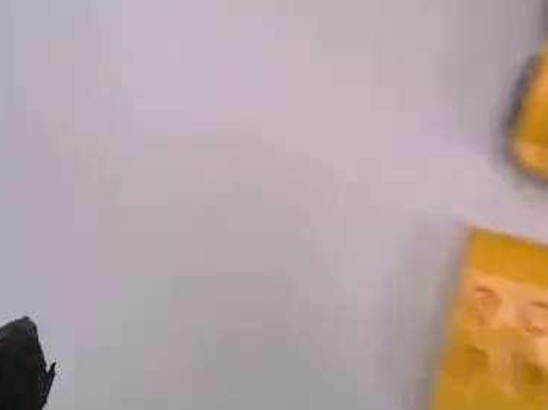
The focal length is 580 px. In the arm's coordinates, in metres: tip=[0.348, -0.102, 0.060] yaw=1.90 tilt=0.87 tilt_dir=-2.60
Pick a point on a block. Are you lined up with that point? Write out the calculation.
Block: at (502, 363)
Where the gripper would land if lowered straight down: (400, 360)
Error right in the picture ≈ 0.030 m
Error up in the picture ≈ -0.001 m
Picture right, in the arm's axes = (cos(yaw), sin(yaw)) = (cos(1.90), sin(1.90)) = (-0.323, 0.946)
Picture up, in the arm's axes = (-sin(yaw), cos(yaw)) = (-0.946, -0.323)
Move = error right × picture right + error up × picture up = 0.030 × (-0.323, 0.946) + (-0.001) × (-0.946, -0.323) = (-0.009, 0.029) m
Target = tip + move = (0.348, -0.102) + (-0.009, 0.029) = (0.339, -0.073) m
Distance to move = √((-0.009)² + 0.029²) = 0.030 m
Lined up (within 0.02 m)? 0.030 ≥ 0.02, so no
